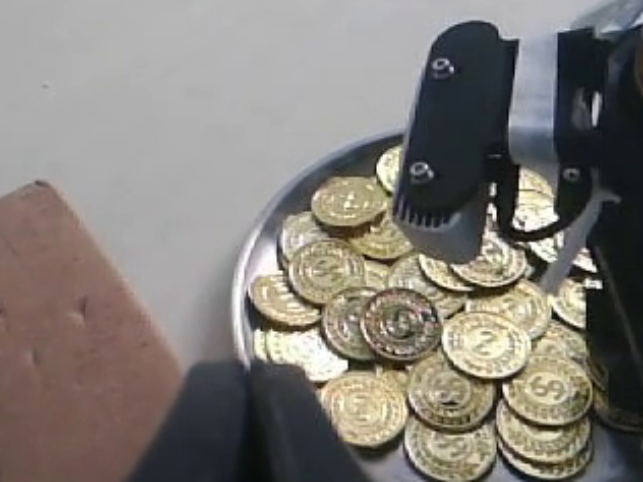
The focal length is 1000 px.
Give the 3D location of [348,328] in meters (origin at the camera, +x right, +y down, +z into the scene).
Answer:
(0.011, 0.037, 0.427)

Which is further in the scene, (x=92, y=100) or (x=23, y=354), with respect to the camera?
(x=92, y=100)

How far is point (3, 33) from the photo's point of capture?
23.24 inches

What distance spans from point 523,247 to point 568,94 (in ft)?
0.43

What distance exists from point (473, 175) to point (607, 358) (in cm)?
11.3

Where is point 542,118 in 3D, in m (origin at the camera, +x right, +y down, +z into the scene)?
(0.071, -0.039, 0.327)

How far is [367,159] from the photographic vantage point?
0.49 meters

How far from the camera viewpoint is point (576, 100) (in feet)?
1.09

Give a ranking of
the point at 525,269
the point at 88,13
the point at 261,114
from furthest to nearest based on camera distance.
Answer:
the point at 88,13
the point at 261,114
the point at 525,269

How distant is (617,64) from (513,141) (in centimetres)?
3.9

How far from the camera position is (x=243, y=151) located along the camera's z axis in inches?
20.17

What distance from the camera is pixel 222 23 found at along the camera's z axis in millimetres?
585

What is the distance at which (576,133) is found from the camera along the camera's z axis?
1.068 ft

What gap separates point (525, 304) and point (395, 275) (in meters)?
0.06

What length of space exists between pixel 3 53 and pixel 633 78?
0.40 meters

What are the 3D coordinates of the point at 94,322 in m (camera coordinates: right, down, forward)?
(-0.071, 0.025, 0.310)

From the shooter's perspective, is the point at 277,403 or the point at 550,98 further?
the point at 550,98

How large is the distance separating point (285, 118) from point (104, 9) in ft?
0.52

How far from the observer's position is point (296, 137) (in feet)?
1.70

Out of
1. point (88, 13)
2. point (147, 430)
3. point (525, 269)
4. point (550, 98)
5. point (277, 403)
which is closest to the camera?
point (277, 403)

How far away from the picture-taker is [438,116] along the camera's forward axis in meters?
0.34

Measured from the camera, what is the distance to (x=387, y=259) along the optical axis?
451mm

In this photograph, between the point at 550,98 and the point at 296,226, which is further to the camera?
the point at 296,226
